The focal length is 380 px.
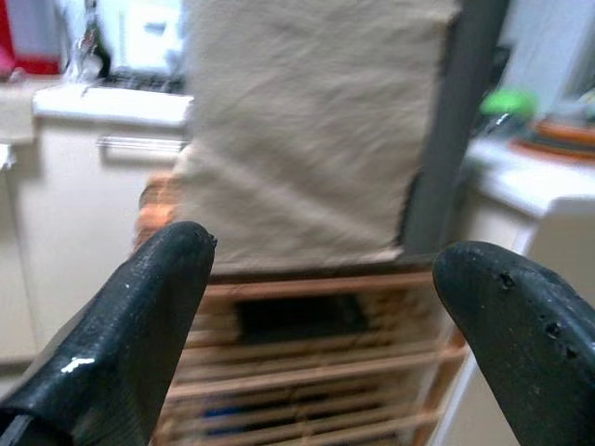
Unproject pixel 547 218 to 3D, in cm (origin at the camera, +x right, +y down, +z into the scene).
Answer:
(37.2, -0.1, 55.7)

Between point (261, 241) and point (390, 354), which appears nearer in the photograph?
point (261, 241)

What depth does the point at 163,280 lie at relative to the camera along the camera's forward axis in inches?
2.81

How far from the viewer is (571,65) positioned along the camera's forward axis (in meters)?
1.045

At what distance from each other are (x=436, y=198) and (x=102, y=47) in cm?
111.3

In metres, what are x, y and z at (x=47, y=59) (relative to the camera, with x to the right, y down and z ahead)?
(-0.692, -0.447, 1.040)

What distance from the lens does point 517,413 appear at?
74mm

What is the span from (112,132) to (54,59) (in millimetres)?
436

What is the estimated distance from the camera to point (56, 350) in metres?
0.055

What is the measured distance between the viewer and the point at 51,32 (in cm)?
103.5

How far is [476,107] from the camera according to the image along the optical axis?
522 mm

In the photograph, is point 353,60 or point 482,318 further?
point 353,60

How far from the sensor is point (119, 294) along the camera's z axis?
0.064 m

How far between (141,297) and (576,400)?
0.073m

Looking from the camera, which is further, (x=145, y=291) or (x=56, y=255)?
(x=56, y=255)

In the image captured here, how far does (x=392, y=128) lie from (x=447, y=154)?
10.4 cm

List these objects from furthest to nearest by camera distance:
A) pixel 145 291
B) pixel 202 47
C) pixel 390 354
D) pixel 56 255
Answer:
pixel 56 255 > pixel 390 354 > pixel 202 47 > pixel 145 291

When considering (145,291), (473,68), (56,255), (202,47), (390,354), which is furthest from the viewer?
(56,255)

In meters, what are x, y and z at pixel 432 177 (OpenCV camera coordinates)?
(0.194, -0.061, 0.536)

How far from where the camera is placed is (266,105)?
43.1 cm

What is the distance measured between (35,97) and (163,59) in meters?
0.383

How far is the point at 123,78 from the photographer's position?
1.084m

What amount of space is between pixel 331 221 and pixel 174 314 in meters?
0.440
